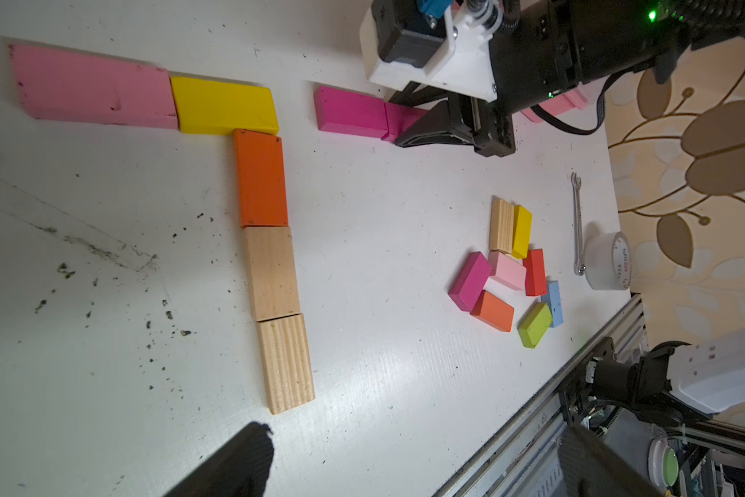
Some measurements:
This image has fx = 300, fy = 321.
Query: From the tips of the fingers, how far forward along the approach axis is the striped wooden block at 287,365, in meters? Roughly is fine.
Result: Approx. 0.10 meters.
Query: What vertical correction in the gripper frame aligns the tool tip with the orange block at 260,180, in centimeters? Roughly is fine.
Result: It's 5 centimeters up.
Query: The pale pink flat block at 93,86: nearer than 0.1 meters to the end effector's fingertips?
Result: nope
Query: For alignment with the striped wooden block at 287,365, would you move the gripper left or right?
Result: I'd say left.
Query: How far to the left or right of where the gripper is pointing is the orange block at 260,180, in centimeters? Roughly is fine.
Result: Estimate: 11 centimeters left.
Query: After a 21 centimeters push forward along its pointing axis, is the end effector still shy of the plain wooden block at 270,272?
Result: nope
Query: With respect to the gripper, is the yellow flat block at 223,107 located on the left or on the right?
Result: It's left for the yellow flat block at 223,107.
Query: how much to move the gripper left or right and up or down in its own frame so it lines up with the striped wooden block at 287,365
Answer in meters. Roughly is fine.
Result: Go 0.09 meters left and 0.06 meters down.
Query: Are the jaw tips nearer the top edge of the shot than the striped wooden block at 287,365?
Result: Nope.
